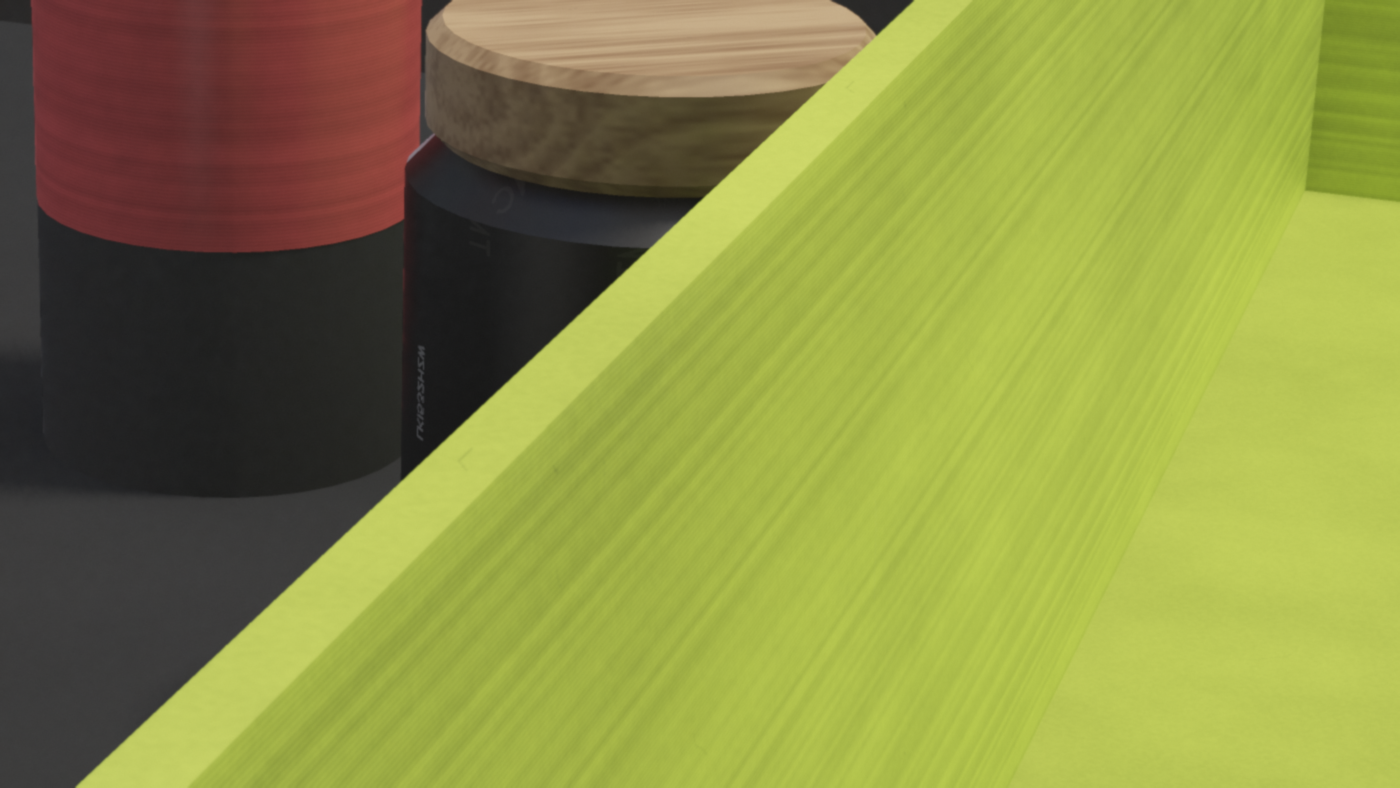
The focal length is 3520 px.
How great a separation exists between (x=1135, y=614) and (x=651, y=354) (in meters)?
0.256

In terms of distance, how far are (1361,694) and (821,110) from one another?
196 millimetres

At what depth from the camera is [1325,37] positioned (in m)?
0.705

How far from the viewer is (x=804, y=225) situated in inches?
12.06

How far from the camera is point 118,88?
52.6 cm

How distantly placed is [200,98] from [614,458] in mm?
277

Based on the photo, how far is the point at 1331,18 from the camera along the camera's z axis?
704mm

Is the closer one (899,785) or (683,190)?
(899,785)

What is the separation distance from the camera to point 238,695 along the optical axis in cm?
20.0

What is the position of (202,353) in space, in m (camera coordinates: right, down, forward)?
(-0.076, -0.006, 0.537)

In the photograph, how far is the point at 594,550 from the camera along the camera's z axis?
258mm

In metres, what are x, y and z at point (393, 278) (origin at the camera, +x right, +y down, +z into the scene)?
(-0.048, -0.018, 0.551)

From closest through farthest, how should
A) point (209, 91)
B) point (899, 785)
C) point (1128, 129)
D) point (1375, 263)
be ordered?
point (899, 785) → point (1128, 129) → point (209, 91) → point (1375, 263)

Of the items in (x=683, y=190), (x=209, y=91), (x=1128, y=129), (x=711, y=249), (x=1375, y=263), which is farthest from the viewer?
(x=1375, y=263)

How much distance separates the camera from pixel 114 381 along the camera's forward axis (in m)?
0.543

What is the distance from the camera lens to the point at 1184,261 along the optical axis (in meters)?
0.552

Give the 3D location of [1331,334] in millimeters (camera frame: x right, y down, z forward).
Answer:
(113, -11, 632)

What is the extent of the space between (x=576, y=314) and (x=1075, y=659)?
10.8cm

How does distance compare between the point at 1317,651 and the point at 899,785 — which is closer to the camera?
the point at 899,785

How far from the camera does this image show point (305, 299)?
0.538m

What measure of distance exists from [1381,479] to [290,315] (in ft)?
0.577

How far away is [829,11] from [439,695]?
0.235 meters
